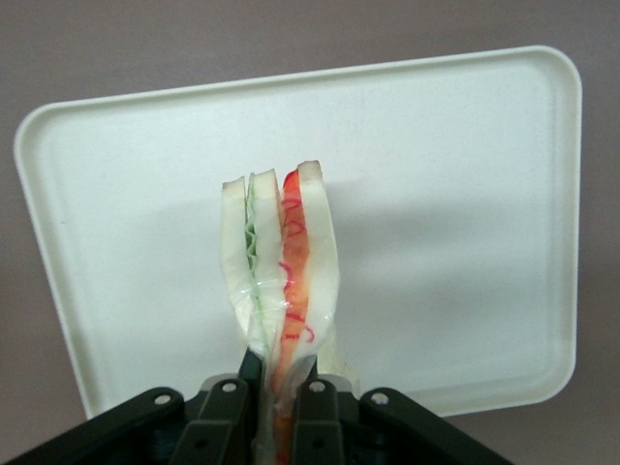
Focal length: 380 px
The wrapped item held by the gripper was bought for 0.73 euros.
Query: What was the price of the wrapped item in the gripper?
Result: 0.73 euros
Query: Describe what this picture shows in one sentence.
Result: A black gripper holds a sandwich in clear wrapping, with green and orange-red layers between white slices, above an empty off-white tray on a grey-brown surface.
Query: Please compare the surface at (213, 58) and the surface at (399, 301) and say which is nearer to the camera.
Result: surface at (213, 58)
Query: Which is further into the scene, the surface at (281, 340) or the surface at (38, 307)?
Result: surface at (38, 307)
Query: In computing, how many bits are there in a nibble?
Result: Four bits
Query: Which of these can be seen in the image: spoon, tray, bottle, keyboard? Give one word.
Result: Tray
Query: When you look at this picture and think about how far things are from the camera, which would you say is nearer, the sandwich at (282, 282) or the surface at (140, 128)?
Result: sandwich at (282, 282)
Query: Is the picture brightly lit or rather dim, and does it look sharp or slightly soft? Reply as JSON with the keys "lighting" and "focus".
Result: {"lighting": "rather dim", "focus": "slightly soft"}
